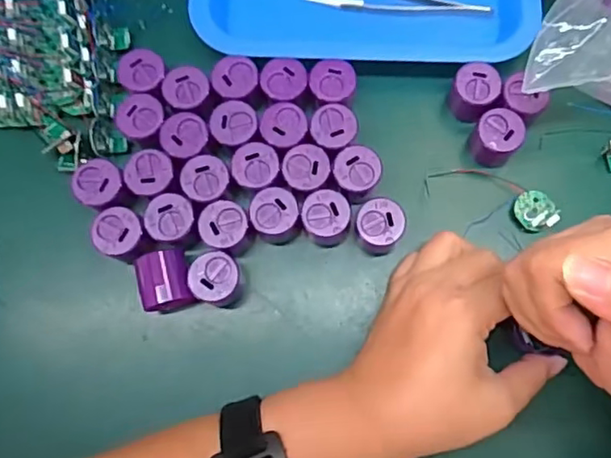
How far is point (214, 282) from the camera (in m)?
0.33
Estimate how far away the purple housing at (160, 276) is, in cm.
35.1
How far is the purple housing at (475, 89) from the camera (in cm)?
38.2
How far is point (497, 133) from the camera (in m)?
0.36
